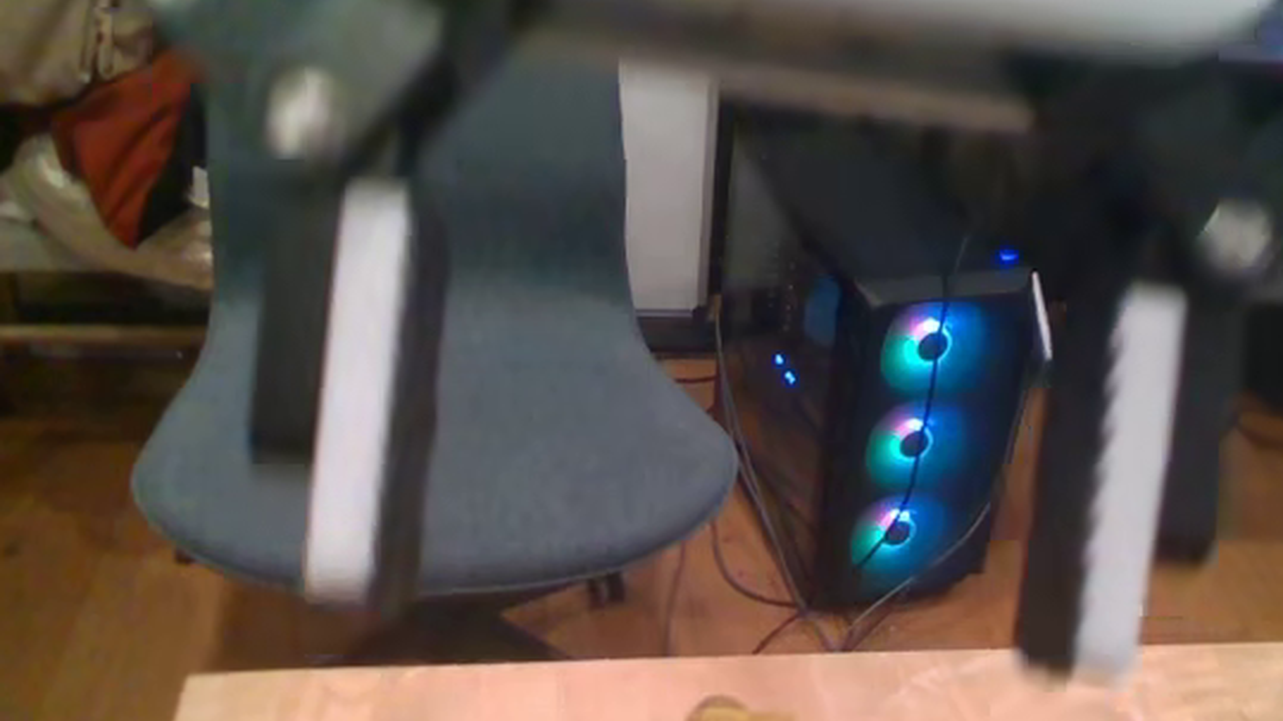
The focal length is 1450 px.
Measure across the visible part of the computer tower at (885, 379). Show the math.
True size ≈ 57.0 cm
Edges: (885, 136), (885, 593)
Apparent size = 593 − 136 = 457 px
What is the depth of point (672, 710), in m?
0.69
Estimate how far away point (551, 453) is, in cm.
126.4
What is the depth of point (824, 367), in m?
1.66
